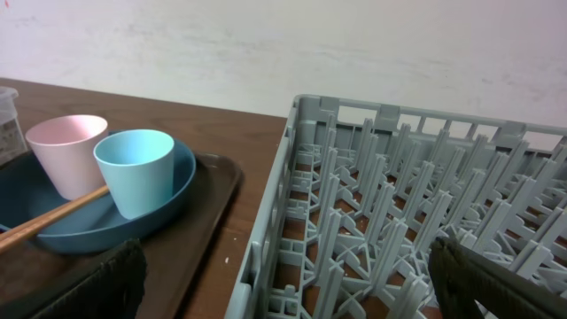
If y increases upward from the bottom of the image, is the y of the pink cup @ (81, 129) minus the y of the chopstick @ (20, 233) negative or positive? positive
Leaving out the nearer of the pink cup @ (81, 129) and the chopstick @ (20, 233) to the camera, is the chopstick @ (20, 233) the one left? no
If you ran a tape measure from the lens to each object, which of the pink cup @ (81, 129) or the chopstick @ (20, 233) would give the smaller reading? the chopstick
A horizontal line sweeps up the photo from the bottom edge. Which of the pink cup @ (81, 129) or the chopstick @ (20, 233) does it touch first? the chopstick
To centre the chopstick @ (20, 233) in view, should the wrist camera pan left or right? left
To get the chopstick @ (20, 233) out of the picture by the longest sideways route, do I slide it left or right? right
